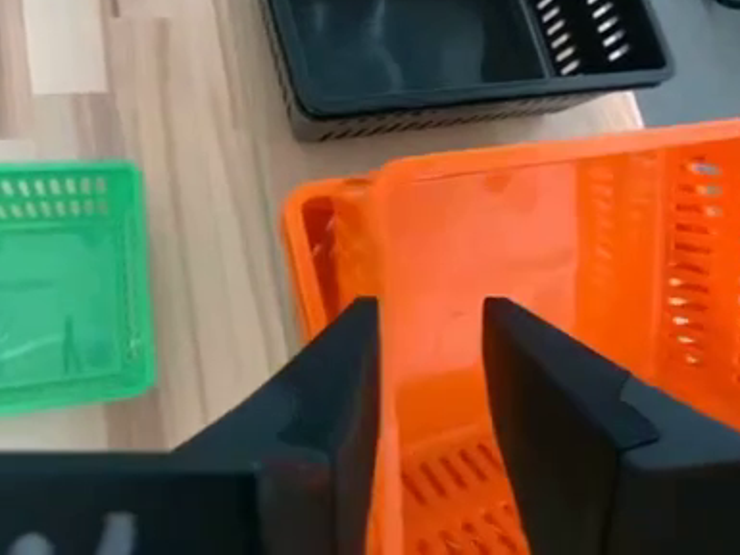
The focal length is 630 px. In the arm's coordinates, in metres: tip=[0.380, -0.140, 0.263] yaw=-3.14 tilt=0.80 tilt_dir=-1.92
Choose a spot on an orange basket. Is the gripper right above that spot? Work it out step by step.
Orange basket: at (660, 235)
Where the gripper would land: (236, 411)
Gap right in the picture ~ 0.130 m
Gap up in the picture ~ 0.057 m
Picture right, in the arm's axes = (cos(yaw), sin(yaw)) = (cos(-3.14), sin(-3.14)) = (-1.000, -0.002)
Picture up, in the arm's axes = (-sin(yaw), cos(yaw)) = (0.002, -1.000)
Move = gap right * picture right + gap up * picture up = 0.130 * (-1.000, -0.002) + 0.057 * (0.002, -1.000) = (-0.130, -0.057) m
Goal = tip + move = (0.380, -0.140) + (-0.130, -0.057) = (0.250, -0.197) m
Length of the move = sqrt((-0.130)**2 + (-0.057)**2) = 0.142 m
Lined up (within 0.02 m)? 0.142 >= 0.02, so no
